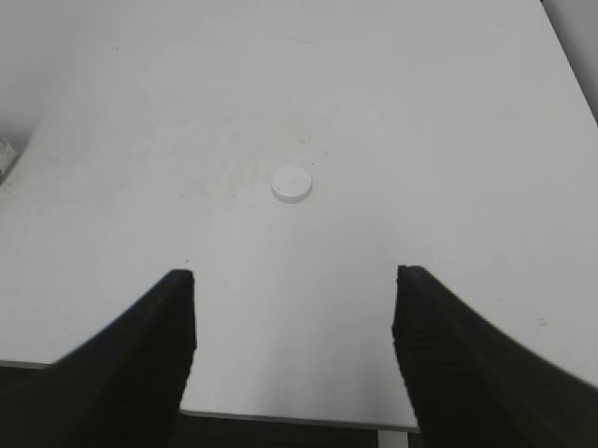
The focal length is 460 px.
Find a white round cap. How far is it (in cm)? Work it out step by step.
Pixel: (291, 182)
Opposite edges: (271, 184), (311, 184)
Span in pixels = 311 - 271 = 40 px
Real span ≈ 3.8 cm
Distance from the camera = focal length · real span / span in pixels = 460 · 3.8 / 40 = 43.7 cm
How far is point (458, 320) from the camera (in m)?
0.090
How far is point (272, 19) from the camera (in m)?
0.605
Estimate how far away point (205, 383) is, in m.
0.328
